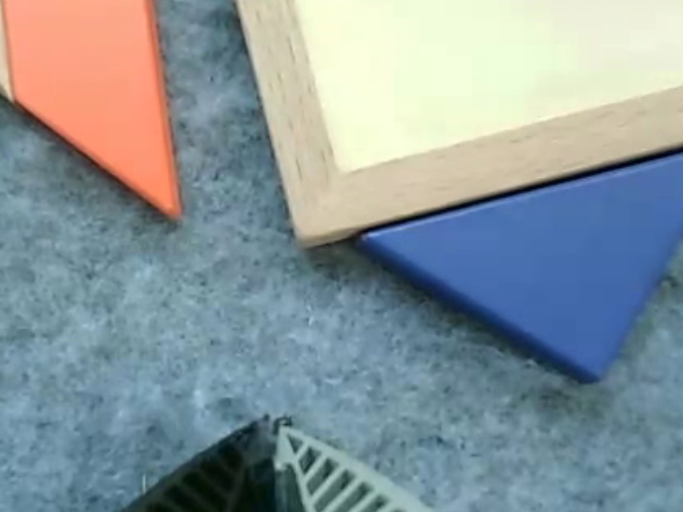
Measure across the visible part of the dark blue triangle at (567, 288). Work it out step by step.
Physical span ≈ 3.3 cm
Opposite edges: (542, 186), (591, 379)
Apparent span = √((591 − 542)² + (379 − 186)²) = 199 px
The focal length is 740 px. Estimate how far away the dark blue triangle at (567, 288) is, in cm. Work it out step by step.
Depth = focal length × physical span ÷ apparent span = 740 × 3.3 ÷ 199 = 12.3 cm
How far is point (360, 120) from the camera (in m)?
0.133
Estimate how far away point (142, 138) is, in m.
0.127
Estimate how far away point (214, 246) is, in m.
0.134
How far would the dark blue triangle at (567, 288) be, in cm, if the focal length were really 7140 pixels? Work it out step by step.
Depth = focal length × physical span ÷ apparent span = 7140 × 3.3 ÷ 199 = 118.4 cm
